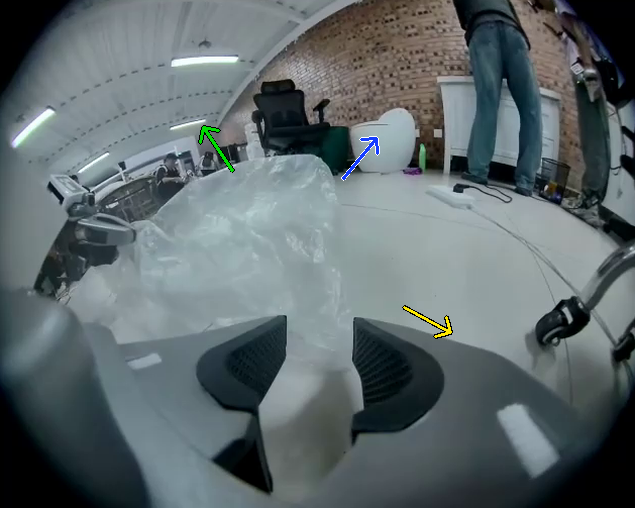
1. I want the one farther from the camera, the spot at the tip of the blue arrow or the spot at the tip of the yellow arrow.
The spot at the tip of the blue arrow
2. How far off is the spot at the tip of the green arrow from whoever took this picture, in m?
3.742 metres
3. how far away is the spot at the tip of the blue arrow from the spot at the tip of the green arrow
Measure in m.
6.509 metres
